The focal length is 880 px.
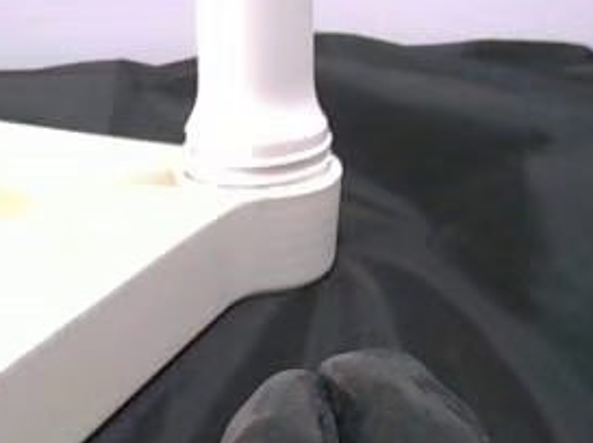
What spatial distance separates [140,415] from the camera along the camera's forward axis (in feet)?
0.78

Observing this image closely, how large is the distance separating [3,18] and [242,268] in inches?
14.43

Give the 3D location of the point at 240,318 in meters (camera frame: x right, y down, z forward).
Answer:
(-0.019, 0.033, 0.295)

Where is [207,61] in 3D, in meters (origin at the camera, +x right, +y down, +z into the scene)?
(-0.028, -0.050, 0.284)

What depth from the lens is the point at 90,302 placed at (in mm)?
230

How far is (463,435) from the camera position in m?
0.07

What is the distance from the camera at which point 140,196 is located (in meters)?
0.31

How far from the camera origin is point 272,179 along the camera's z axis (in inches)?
11.27

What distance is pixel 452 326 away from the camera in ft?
0.91

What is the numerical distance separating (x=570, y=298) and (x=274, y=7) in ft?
0.43

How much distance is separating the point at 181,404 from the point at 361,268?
98mm

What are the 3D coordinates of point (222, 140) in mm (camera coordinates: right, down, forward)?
(-24, -26, 285)

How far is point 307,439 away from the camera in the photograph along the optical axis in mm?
72

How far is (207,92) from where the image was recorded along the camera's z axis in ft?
0.95

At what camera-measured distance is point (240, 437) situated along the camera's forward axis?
0.251 feet
